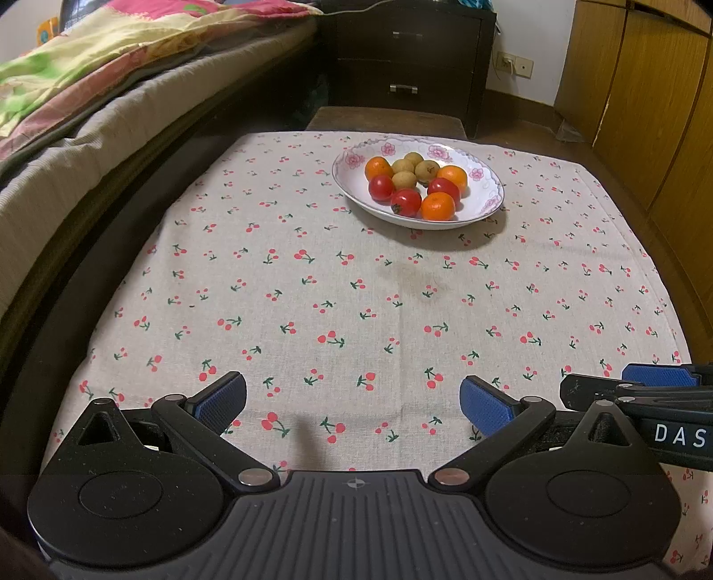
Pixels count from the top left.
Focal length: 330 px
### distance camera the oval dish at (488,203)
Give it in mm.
About 323 mm from the camera.

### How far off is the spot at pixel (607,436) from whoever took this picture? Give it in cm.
The depth is 7.1 cm.

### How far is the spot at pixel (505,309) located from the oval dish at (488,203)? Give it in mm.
I get 125 mm.

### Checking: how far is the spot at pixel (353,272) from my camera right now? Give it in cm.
Roughly 28.7 cm from the viewpoint.

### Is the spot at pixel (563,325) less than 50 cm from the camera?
Yes.

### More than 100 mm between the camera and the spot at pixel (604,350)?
Yes.

